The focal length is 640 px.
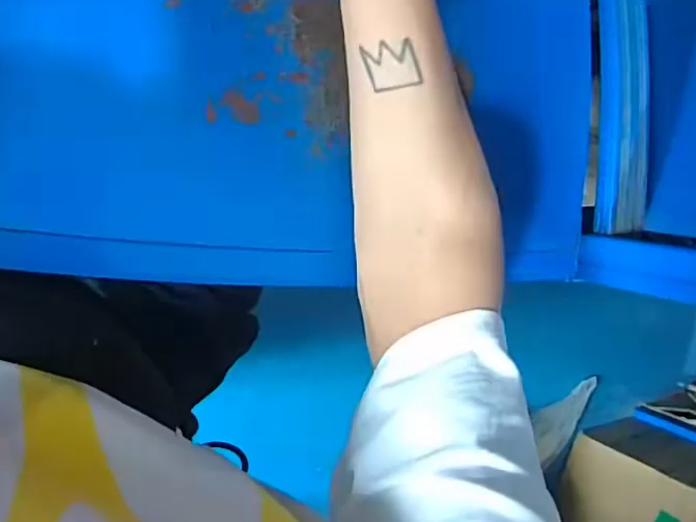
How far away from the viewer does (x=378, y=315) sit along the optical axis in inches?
14.12

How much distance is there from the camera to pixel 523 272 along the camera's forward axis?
1.549 ft

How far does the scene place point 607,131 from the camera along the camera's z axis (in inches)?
18.88

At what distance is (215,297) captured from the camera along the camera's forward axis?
572mm

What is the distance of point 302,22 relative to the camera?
0.337 metres

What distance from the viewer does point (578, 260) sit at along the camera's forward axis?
49.5 centimetres

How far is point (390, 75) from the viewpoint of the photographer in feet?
0.990
